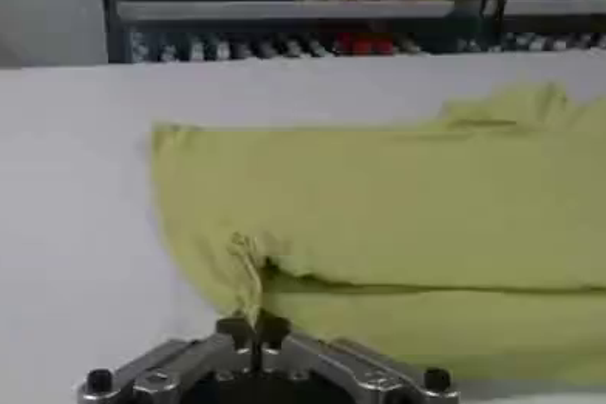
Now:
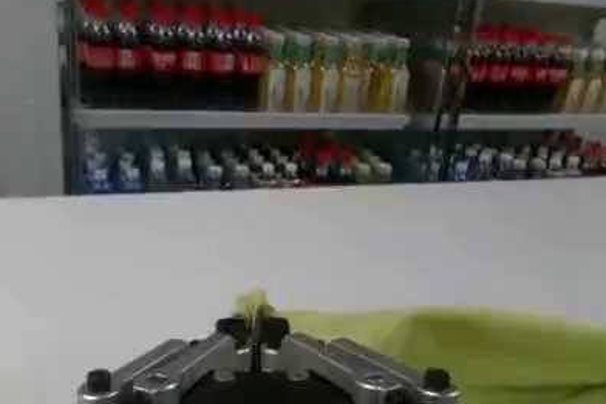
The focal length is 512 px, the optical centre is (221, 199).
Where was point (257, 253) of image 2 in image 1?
[254, 104]
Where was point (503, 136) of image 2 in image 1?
[557, 23]
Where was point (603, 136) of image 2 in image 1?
out of view
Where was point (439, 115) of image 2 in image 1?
[484, 0]
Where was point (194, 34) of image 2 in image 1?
out of view
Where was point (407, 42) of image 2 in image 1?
out of view
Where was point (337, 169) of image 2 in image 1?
hidden
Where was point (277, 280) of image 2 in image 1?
[265, 122]
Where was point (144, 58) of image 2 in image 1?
out of view
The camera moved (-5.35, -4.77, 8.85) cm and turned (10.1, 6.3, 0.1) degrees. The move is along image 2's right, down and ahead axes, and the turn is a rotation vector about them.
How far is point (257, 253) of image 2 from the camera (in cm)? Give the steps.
Same point in image 1: (254, 104)
Lens distortion: small
With the camera's turn undone = (254, 104) rotated by (-10.1, -6.3, -0.1) degrees = (197, 195)
Disparity in x = 197 − 257 = -60 px
Pixels from centre = 197 − 221 = -24 px
Depth = (focal length × move right − pixels from centre × move ahead) / disparity = (512 × (-5.35) − (-24) × 8.85) / (-60) = (-2739.2 − (-212.4)) / (-60) = -2526.8 / (-60) = 42.1 cm
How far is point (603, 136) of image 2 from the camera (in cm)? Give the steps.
Same point in image 1: out of view, so can't triangulate
Depth by eye ≈ 216.5 cm
